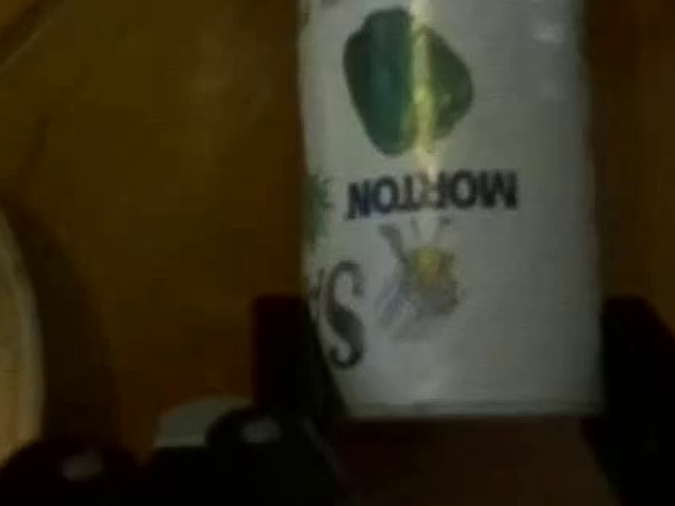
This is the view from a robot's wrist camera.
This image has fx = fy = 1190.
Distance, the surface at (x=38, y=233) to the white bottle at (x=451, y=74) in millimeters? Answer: About 58 millimetres
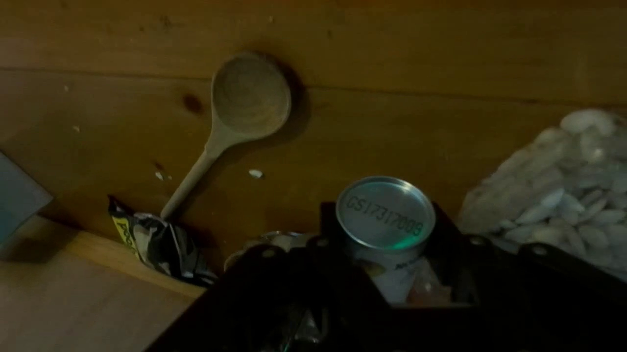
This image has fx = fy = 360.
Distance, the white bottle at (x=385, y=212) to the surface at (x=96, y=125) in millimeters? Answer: About 342 millimetres
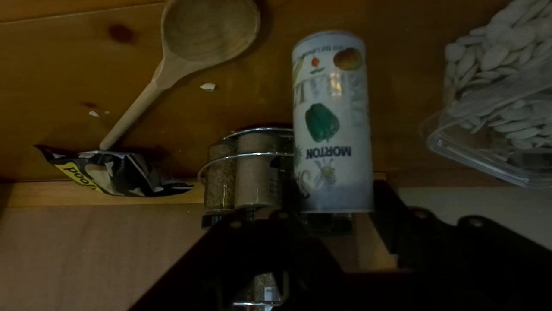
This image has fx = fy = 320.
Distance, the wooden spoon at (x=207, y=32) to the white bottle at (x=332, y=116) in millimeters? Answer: About 109 millimetres
